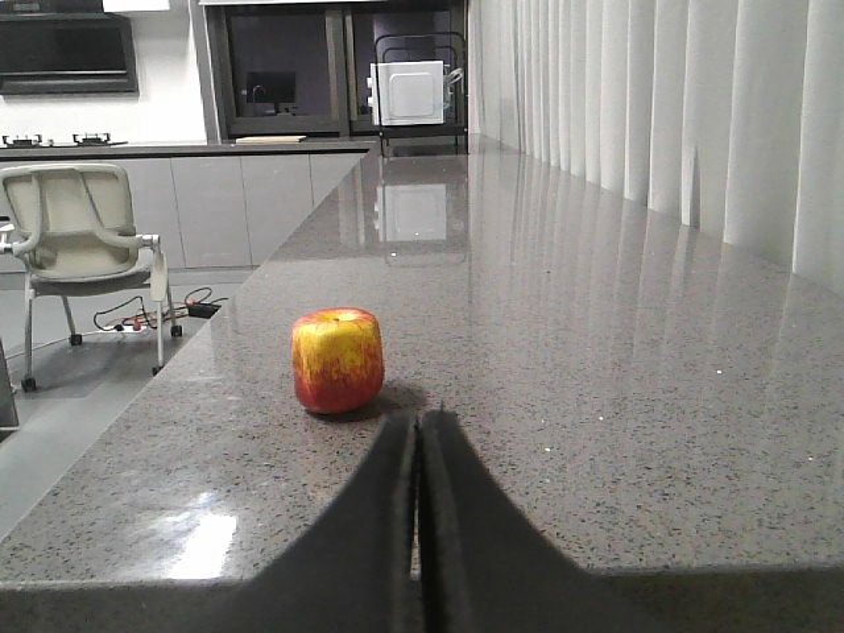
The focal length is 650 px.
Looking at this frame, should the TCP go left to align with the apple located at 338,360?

yes

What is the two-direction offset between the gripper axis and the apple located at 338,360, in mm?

52 mm left and 124 mm down

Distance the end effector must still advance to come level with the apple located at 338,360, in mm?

around 286 mm

